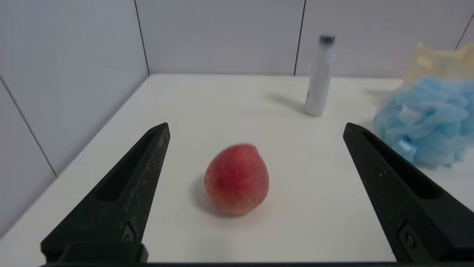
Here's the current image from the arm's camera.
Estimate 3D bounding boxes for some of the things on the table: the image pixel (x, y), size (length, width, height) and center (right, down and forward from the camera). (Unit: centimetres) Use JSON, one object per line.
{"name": "red peach", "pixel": [236, 181], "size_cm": [6.5, 4.3, 7.5], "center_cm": [0.0, 5.9, 26.0]}

